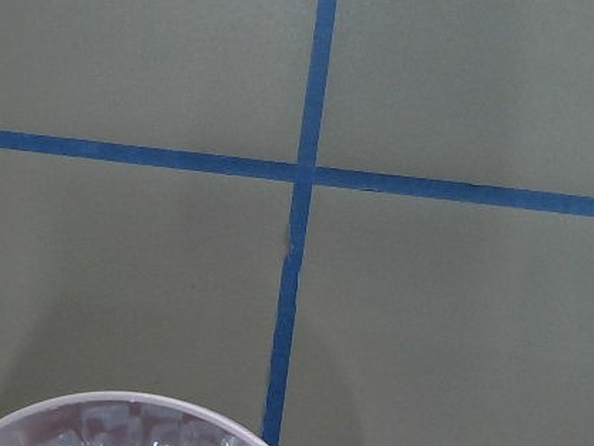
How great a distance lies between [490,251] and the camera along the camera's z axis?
0.359m

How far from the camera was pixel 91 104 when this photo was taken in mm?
366

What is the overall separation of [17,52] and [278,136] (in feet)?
0.517

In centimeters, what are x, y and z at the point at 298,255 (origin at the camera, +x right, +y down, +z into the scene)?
(0.1, 1.8, 35.9)

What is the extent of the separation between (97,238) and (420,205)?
0.585ft

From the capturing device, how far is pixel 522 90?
36.6 centimetres

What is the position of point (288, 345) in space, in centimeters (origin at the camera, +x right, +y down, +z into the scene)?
(-0.5, 6.6, 35.5)

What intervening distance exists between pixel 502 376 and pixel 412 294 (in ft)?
0.206

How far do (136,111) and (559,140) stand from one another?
9.04 inches

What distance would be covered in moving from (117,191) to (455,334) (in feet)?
0.653

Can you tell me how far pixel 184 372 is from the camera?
1.159ft

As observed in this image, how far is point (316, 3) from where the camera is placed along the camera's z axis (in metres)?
0.371

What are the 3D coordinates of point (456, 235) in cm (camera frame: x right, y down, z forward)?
(8.5, 0.7, 36.0)

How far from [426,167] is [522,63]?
0.248ft

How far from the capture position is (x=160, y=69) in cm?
36.8

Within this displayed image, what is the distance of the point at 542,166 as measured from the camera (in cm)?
36.3

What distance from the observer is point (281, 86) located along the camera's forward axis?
0.367 metres

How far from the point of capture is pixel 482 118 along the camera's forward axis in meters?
0.365
